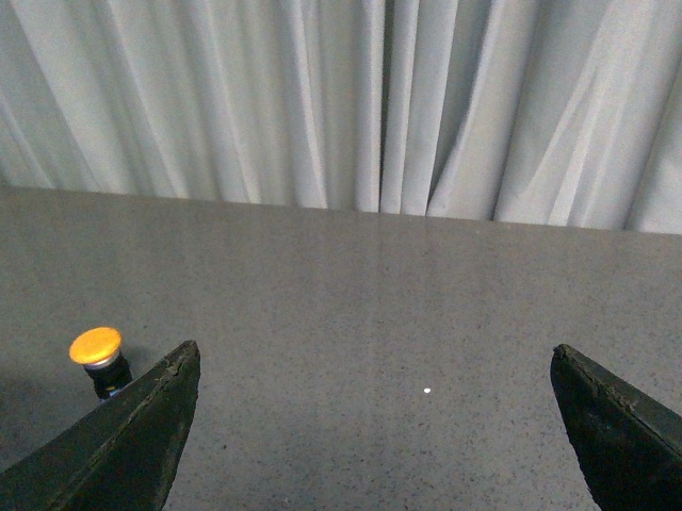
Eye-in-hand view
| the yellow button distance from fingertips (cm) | 31.9 |
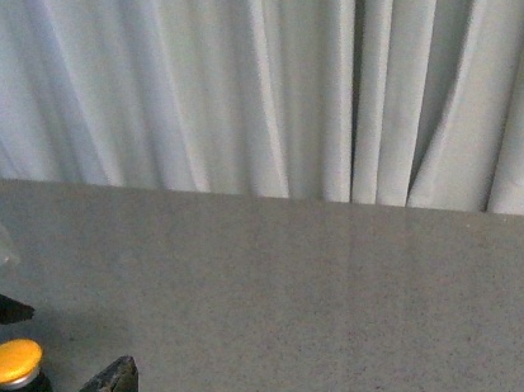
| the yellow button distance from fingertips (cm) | 31.9 |
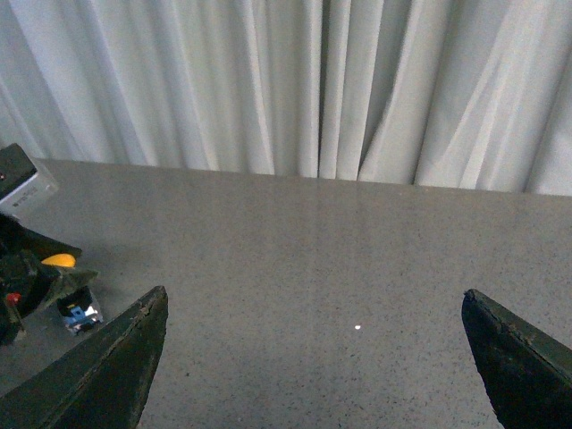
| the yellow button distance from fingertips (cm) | 32.9 |
